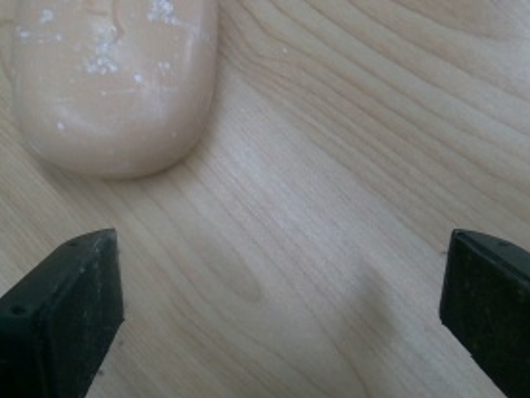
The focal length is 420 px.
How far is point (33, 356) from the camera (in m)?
0.063
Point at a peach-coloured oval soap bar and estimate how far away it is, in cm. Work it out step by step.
Location: (116, 56)
Edges: (14, 89), (212, 89)
Size in pixels = 212 − 14 = 198 px
Physical size ≈ 5.3 cm
Distance from the camera = focal length × physical size / size in pixels = 420 × 5.3 / 198 = 11.2 cm
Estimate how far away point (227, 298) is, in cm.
12.0
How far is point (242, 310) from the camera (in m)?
0.119
